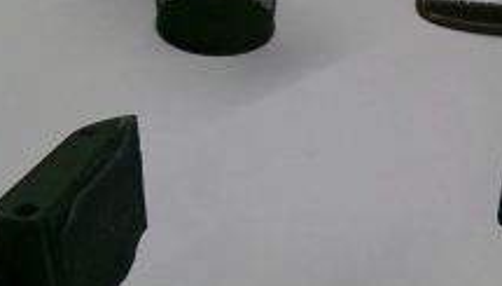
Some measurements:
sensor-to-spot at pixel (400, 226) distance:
23.3 cm
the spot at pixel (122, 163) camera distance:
9.3 cm
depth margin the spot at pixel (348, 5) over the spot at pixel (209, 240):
17.9 cm
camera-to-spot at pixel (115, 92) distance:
30.0 cm
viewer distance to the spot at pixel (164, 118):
28.5 cm
